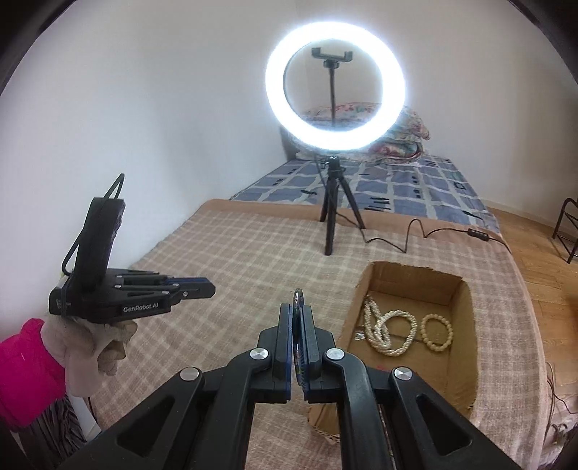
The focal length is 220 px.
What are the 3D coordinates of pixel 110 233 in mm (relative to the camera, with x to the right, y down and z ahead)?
(-143, -15, 133)

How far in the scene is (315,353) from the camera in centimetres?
8.2

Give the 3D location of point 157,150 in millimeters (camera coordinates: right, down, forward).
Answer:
(-394, -297, 521)

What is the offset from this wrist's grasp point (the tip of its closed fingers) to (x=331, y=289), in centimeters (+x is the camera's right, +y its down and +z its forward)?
(6.9, 2.9, 25.2)

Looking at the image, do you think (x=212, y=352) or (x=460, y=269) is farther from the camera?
(x=460, y=269)

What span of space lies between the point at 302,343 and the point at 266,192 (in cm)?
80.2

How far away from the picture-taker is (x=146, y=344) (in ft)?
1.033

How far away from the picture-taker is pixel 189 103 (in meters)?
0.564

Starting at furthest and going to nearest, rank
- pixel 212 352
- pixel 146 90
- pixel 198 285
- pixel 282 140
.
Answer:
pixel 282 140
pixel 146 90
pixel 212 352
pixel 198 285

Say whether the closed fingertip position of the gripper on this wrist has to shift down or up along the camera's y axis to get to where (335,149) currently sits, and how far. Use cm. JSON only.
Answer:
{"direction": "up", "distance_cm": 23.2}

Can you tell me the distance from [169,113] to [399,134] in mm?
995

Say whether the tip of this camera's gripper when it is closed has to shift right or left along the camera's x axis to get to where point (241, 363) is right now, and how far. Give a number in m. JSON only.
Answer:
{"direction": "left", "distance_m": 0.019}

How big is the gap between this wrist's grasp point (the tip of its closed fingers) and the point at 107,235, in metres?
0.154

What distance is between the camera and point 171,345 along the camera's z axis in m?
0.315

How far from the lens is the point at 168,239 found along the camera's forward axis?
1.964 feet

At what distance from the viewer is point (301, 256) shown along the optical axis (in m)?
0.471

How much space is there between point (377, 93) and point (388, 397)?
1626 millimetres

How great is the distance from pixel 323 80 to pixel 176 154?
1241mm

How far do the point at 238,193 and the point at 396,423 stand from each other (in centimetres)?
93.0

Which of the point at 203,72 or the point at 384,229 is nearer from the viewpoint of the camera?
the point at 384,229

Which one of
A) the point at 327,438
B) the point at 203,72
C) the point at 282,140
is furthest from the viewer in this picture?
the point at 282,140

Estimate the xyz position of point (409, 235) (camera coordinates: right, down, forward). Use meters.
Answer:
(0.283, -0.039, 0.479)

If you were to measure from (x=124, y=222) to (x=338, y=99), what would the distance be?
147.6 cm

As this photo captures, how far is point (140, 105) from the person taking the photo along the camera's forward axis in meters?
0.413

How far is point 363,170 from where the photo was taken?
956 mm

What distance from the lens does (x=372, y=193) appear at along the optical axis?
73.8 cm

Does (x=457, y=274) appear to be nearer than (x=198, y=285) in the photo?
No
